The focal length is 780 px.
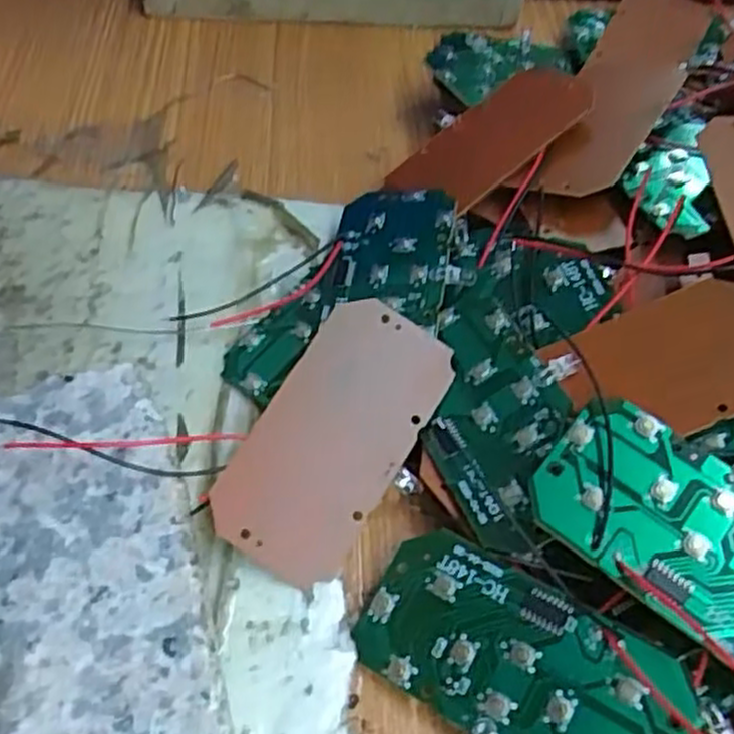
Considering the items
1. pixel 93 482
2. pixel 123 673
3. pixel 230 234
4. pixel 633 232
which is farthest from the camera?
pixel 230 234

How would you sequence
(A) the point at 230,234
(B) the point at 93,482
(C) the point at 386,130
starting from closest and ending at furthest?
(B) the point at 93,482 → (A) the point at 230,234 → (C) the point at 386,130

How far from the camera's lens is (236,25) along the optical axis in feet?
1.081

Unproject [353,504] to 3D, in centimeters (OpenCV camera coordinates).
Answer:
(-0.3, 3.6, 20.2)

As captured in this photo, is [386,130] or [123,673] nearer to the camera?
[123,673]

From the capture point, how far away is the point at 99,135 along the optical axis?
286 mm

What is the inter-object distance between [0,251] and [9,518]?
102 millimetres

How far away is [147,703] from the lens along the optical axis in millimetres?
165

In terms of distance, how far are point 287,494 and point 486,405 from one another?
0.057m

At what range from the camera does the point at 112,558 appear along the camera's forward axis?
182mm

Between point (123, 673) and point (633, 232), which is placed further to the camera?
point (633, 232)

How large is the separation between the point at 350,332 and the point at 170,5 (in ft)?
0.641

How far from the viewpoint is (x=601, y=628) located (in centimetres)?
17.8

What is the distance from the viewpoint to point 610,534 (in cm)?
17.7

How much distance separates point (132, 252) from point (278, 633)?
0.131 meters

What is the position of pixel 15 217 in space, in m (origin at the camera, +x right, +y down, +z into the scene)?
(-0.115, -0.049, 0.256)

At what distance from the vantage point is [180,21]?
32.3 cm

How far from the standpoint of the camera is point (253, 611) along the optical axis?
0.633ft

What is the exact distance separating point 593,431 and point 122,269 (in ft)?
0.502

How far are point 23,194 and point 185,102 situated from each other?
74 mm

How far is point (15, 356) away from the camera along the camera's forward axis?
22.6 centimetres

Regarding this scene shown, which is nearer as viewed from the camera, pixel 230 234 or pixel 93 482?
pixel 93 482

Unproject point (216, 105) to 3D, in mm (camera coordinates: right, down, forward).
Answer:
(-58, -100, 298)
